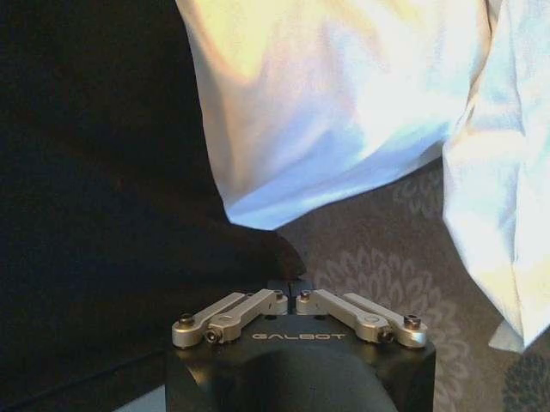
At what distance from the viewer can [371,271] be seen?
2.199 ft
